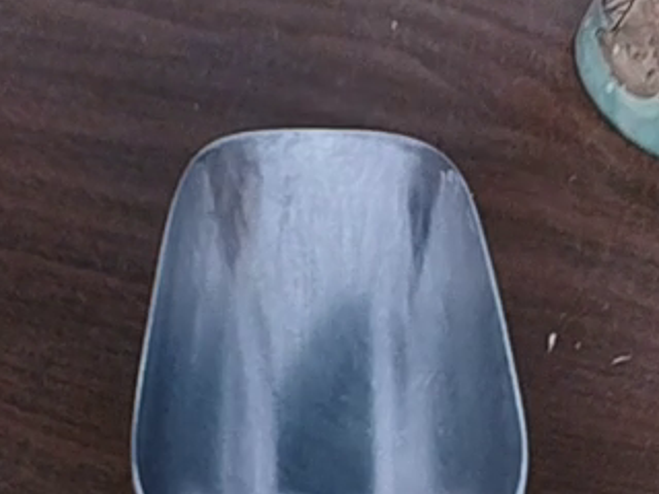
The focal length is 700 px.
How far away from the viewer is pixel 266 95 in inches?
8.38

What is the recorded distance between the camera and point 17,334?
0.168 m

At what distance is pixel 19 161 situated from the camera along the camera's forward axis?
7.47 inches

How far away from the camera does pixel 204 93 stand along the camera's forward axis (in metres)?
0.210

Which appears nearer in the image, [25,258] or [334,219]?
[334,219]

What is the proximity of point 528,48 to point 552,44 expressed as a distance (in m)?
0.012

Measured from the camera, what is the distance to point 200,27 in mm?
222

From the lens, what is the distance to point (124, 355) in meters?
0.170

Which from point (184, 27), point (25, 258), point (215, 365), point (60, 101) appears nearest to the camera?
point (215, 365)

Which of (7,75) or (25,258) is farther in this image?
(7,75)

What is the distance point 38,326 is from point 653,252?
187 millimetres

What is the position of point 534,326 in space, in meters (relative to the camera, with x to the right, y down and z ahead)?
(0.058, 0.022, 0.193)

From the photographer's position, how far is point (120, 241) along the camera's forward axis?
0.603 feet

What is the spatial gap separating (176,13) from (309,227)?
0.404 feet

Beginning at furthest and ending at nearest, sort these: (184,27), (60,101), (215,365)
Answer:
(184,27)
(60,101)
(215,365)

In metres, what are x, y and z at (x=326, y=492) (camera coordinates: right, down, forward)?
(-0.001, 0.042, 0.116)

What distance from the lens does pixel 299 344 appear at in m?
0.130

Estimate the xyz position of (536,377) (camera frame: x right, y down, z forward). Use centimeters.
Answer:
(5.7, 3.6, 18.6)

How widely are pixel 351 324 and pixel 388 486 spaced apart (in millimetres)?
32

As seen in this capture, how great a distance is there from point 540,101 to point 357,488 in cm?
16.3

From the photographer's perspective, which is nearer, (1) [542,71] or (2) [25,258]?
(2) [25,258]

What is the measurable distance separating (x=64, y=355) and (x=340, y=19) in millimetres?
143

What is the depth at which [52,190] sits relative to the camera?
0.614ft
